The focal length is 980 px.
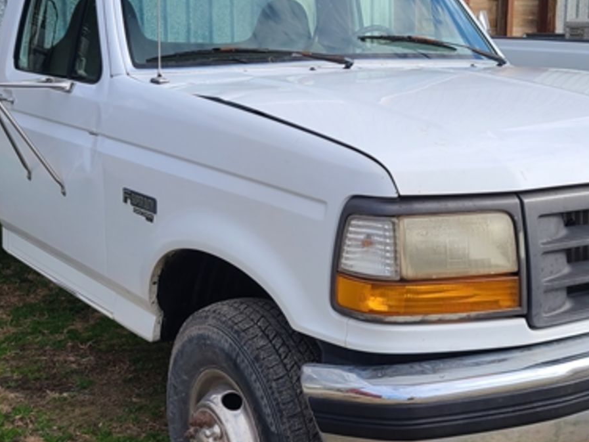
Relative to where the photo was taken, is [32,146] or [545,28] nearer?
[32,146]

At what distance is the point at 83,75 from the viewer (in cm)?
379

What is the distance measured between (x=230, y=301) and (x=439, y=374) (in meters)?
0.76

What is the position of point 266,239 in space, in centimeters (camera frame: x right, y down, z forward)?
(-8, 5, 265)

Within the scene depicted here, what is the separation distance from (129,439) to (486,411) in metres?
1.95

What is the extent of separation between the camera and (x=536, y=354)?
2452 millimetres

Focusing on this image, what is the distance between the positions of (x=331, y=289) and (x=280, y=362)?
316mm

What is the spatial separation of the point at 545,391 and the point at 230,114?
118 cm

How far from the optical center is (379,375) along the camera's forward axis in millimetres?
2372

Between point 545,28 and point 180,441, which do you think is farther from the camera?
point 545,28

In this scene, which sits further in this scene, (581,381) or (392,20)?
(392,20)

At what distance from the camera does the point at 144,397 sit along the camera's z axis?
4318 millimetres

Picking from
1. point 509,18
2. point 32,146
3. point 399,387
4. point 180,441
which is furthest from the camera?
point 509,18

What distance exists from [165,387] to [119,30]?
170 cm

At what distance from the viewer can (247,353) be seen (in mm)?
2668

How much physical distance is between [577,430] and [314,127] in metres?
1.04

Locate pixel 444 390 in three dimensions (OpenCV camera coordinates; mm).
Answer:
(357, 405, 2313)

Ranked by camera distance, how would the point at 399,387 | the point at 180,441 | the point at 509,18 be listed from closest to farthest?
1. the point at 399,387
2. the point at 180,441
3. the point at 509,18

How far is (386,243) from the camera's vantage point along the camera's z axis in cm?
234

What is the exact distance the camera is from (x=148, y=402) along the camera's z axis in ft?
13.9

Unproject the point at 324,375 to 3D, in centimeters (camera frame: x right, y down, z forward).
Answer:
(7, 38, 241)

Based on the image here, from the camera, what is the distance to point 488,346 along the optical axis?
2420 millimetres

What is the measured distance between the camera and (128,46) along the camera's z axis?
357 cm
